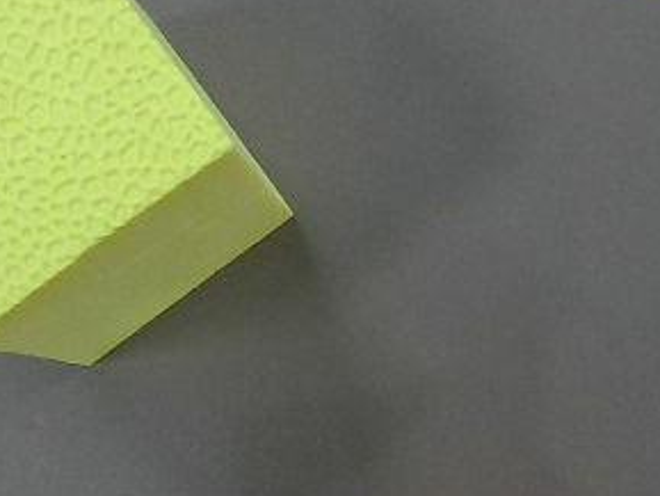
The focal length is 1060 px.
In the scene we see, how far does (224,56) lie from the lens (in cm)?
26.1

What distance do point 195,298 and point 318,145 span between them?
4.6 centimetres

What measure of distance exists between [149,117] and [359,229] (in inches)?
2.73

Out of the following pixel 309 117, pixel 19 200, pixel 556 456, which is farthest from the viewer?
pixel 309 117

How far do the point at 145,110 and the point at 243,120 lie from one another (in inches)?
2.50

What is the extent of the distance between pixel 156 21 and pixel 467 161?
8.3 centimetres

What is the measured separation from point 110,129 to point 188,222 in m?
0.025

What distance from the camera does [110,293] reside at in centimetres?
21.9

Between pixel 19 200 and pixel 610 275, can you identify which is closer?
pixel 19 200

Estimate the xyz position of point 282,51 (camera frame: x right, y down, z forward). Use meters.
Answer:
(-0.011, -0.047, 0.260)

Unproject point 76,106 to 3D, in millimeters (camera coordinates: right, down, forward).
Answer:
(-45, -25, 198)

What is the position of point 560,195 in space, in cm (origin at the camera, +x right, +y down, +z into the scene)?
(5.4, -1.2, 24.4)

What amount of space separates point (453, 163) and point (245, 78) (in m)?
0.054

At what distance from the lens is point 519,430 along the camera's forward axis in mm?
237

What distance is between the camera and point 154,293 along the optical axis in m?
0.235

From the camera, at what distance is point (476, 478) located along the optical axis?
0.778ft

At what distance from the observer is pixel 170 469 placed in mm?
247

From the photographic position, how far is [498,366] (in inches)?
9.46

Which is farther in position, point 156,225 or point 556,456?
point 556,456

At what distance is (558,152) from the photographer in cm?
24.6

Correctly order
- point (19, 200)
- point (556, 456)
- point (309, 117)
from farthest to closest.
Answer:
point (309, 117), point (556, 456), point (19, 200)

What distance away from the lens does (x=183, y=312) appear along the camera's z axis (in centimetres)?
25.2

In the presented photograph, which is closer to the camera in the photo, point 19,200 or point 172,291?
point 19,200
